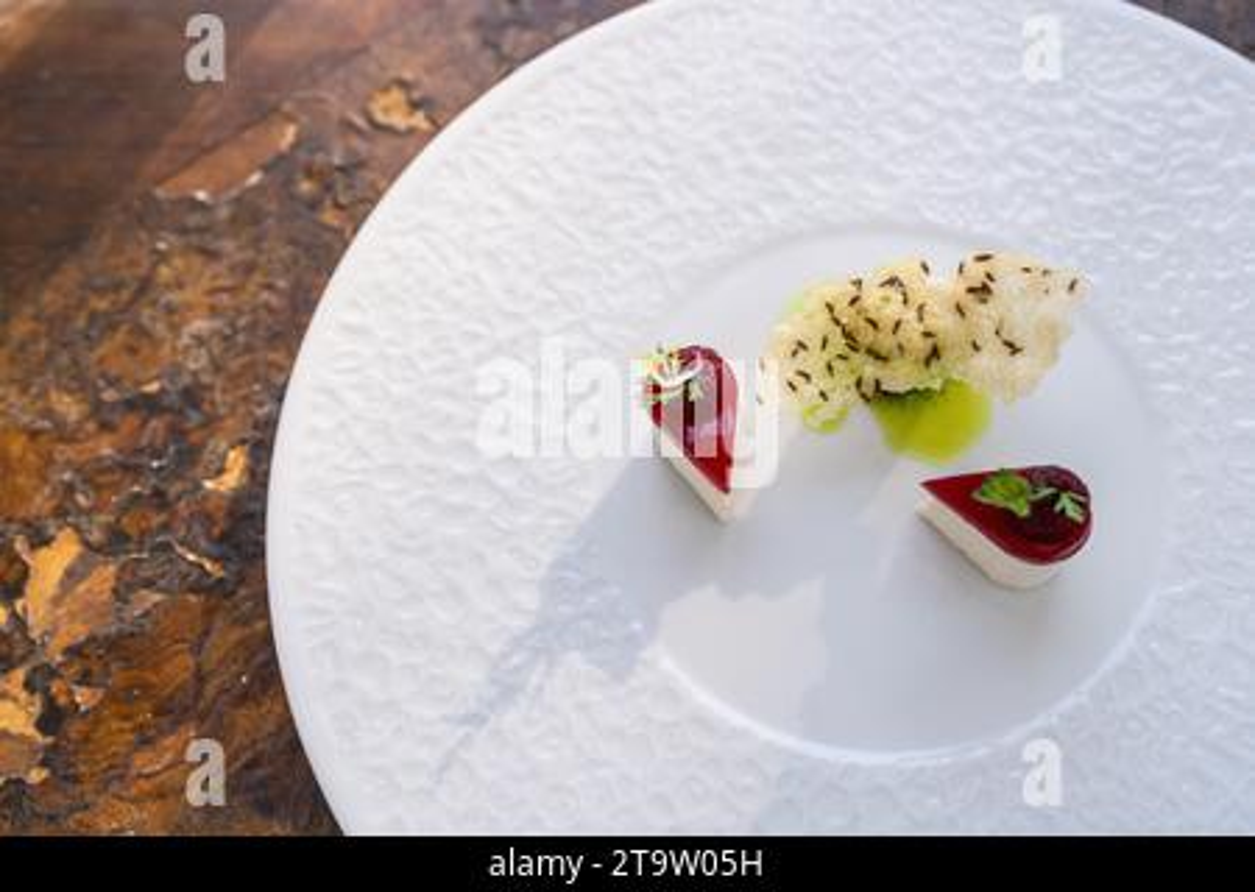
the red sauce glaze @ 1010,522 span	4.3 cm
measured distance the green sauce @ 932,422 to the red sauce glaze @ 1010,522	5.3 cm
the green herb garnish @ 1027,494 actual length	2.6 cm
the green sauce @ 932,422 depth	61.8 cm
